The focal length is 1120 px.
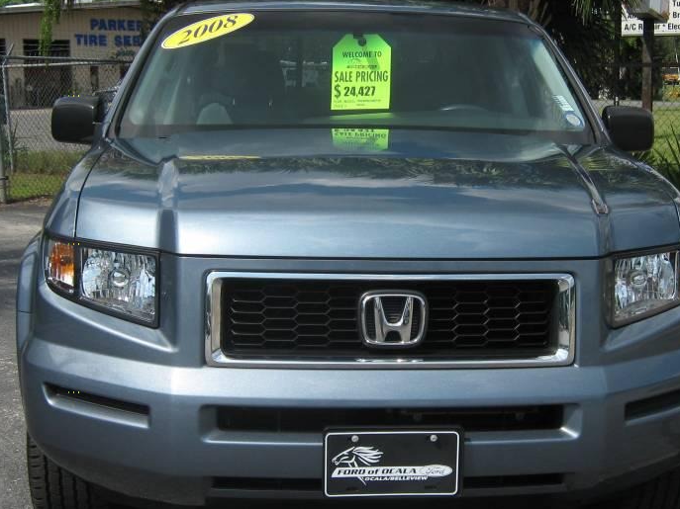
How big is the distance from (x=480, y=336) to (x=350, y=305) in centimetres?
35

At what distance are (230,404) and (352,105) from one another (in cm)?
172

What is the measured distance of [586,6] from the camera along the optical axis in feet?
32.2

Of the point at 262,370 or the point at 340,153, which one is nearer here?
the point at 262,370

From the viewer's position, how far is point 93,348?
2954 mm

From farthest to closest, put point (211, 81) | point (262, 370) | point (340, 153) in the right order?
point (211, 81) → point (340, 153) → point (262, 370)

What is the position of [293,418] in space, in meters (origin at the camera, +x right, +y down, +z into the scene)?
(-0.12, 0.41, 2.83)

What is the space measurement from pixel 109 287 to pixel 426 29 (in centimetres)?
201

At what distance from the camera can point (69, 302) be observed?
3059 mm

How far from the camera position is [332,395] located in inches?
109

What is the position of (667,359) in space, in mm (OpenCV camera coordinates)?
(890, 285, 3022)

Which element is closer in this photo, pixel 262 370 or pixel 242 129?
pixel 262 370

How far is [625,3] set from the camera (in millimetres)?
10311

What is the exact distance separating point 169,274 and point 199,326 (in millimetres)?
160

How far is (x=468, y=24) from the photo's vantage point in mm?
4563

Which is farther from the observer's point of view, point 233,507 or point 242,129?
point 242,129

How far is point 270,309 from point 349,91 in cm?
156

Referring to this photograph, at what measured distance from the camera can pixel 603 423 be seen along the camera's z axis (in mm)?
2864

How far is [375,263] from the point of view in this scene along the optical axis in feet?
9.32

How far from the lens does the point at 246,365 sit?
112 inches

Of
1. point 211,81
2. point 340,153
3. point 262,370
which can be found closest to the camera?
point 262,370

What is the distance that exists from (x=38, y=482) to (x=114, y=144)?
3.85 feet

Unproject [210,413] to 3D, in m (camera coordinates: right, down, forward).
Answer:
(-0.32, 0.40, 2.80)
